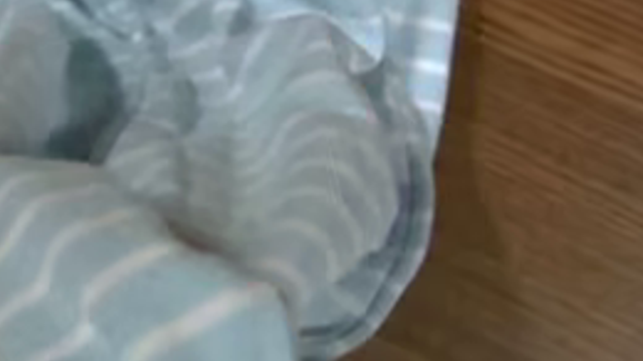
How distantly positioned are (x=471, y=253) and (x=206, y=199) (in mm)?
76

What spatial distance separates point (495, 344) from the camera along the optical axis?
0.761 ft

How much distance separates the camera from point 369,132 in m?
0.20

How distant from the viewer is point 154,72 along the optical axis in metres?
0.21

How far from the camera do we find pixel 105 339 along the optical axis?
3.80 inches

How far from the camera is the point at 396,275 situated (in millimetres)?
221

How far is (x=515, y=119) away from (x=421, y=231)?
0.04 metres

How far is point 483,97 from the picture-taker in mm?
230

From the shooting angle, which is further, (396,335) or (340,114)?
(396,335)

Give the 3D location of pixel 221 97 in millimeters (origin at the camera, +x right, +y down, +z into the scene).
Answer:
(-27, -22, 215)

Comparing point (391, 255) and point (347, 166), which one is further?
point (391, 255)

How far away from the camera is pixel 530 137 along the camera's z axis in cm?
23.1

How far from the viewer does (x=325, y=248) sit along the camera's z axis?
0.19 meters

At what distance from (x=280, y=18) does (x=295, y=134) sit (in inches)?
1.32

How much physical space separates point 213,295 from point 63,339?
0.81 inches

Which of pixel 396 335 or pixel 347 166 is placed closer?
pixel 347 166

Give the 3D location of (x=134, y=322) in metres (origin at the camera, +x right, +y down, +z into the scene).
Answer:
(-0.023, 0.018, 0.097)

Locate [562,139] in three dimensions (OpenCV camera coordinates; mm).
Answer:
(62, -10, 232)

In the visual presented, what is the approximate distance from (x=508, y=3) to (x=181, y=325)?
16.2 centimetres

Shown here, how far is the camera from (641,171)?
0.23 metres

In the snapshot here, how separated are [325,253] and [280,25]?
6.4cm
